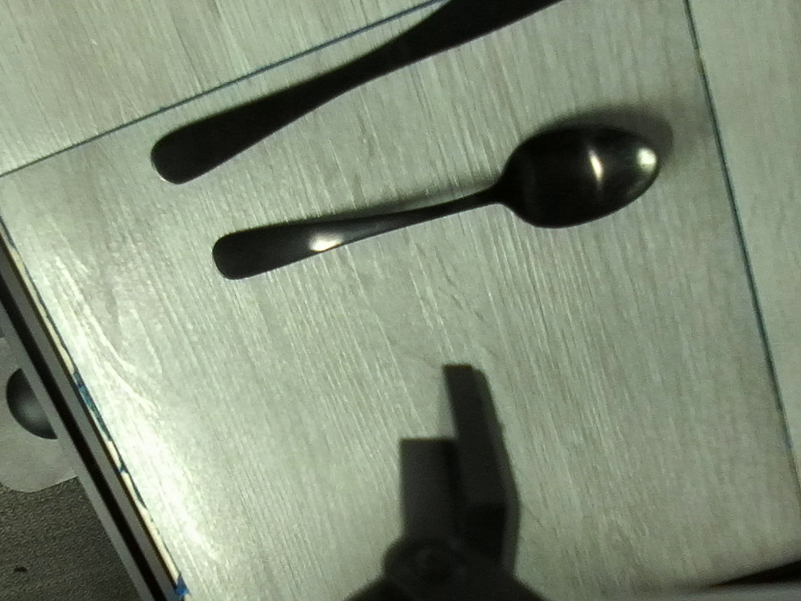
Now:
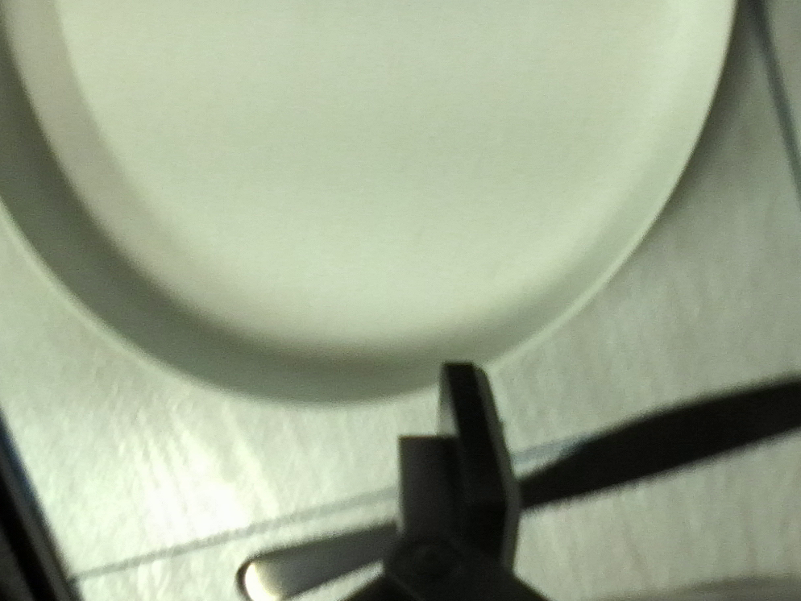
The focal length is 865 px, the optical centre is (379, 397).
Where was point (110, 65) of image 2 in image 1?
out of view
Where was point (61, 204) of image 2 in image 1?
out of view
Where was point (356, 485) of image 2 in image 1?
[258, 54]
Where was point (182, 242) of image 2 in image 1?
out of view
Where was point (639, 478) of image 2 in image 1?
[501, 25]
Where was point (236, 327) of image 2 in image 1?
out of view
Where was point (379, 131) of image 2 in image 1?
out of view
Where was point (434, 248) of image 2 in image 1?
out of view
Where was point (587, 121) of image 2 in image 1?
out of view
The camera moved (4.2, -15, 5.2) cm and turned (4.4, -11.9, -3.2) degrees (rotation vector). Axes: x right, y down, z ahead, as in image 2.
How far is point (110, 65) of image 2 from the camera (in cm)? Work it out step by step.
In image 1: out of view, so can't triangulate
Depth ≈ 30.3 cm
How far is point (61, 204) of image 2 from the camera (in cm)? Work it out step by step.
In image 1: out of view, so can't triangulate
Depth ≈ 31.3 cm
